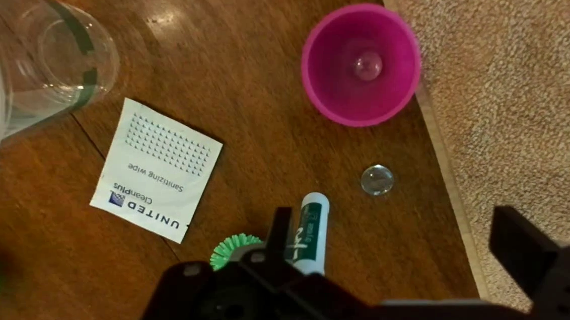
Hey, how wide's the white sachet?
I'd put it at 6.5cm.
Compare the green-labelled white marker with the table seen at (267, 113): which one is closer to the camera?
The green-labelled white marker, it seems.
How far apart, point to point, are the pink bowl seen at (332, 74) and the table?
Roughly 4.8cm.
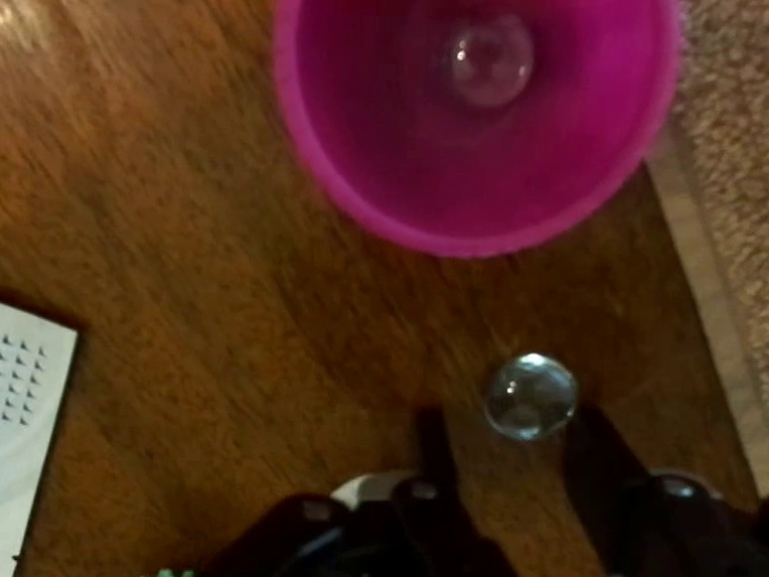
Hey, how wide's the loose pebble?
I'd put it at 2.1cm.
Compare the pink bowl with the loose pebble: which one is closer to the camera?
The pink bowl, it seems.
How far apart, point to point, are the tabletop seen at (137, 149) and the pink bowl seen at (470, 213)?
Roughly 6.7cm.
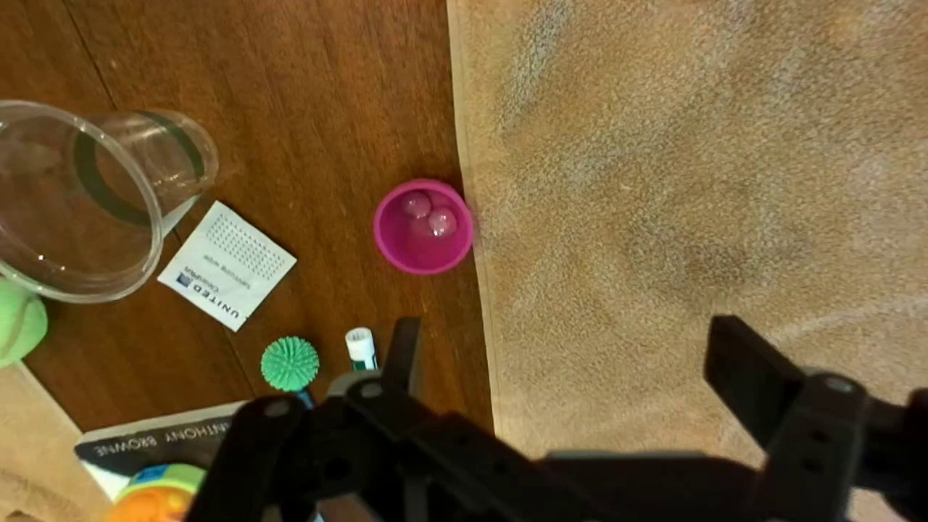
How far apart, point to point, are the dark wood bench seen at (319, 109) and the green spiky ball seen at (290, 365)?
Roughly 17.9cm.
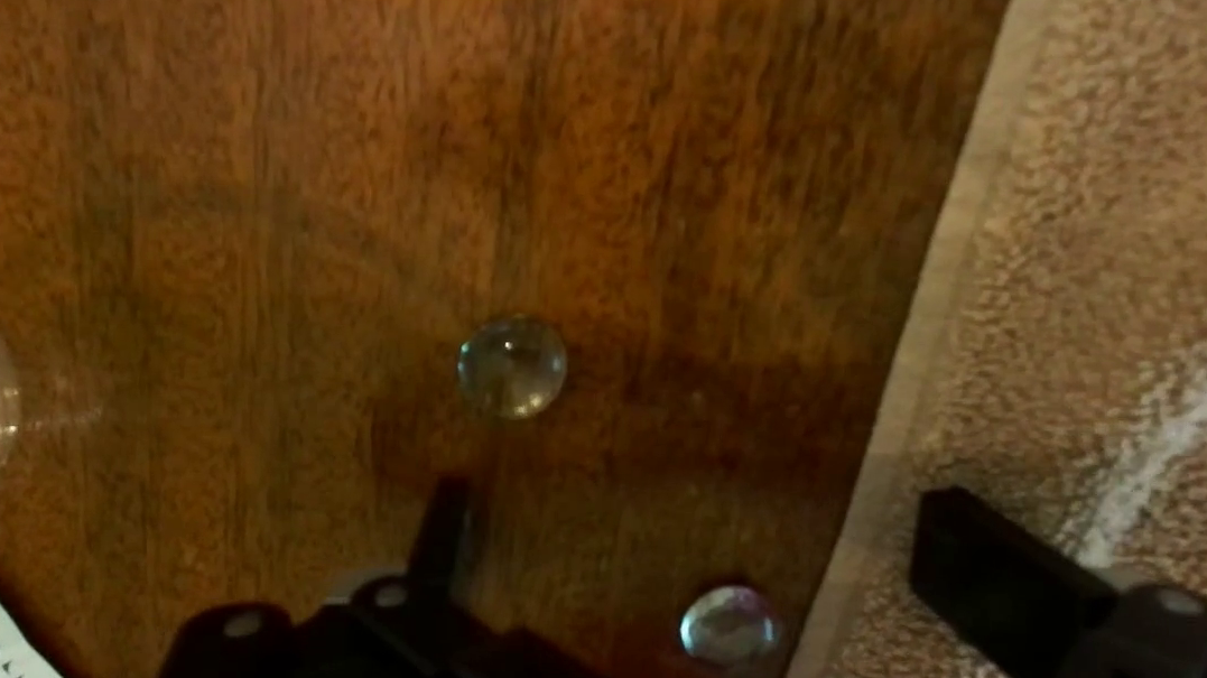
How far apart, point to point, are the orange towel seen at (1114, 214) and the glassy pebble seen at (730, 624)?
Roughly 9.9cm.
